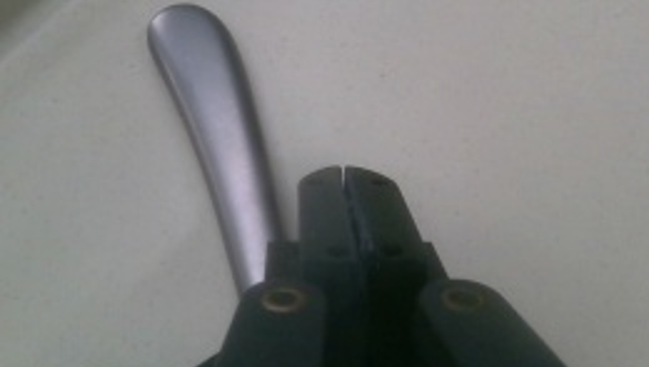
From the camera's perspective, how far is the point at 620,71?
13.8 centimetres

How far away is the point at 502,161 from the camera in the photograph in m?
0.126

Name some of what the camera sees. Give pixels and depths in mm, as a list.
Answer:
- metal utensil handle [215, 126]: 118 mm

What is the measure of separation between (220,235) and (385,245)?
45 mm

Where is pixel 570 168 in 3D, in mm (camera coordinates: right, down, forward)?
(56, -3, 127)

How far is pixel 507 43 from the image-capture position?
137mm

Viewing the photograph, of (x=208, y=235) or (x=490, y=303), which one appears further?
(x=208, y=235)

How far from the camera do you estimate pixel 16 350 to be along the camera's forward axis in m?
0.101

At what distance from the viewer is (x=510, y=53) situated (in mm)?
136

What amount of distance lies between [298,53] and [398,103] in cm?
2.6

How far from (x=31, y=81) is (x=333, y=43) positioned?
71 mm

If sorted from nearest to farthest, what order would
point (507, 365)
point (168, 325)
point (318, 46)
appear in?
point (507, 365)
point (168, 325)
point (318, 46)

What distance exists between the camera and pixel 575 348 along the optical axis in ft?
0.373

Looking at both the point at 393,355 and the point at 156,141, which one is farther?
the point at 156,141

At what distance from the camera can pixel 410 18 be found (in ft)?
0.446

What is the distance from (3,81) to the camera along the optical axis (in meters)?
0.118

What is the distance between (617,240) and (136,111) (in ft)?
0.362

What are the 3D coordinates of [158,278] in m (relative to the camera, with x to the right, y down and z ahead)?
(-0.034, 0.019, 0.109)
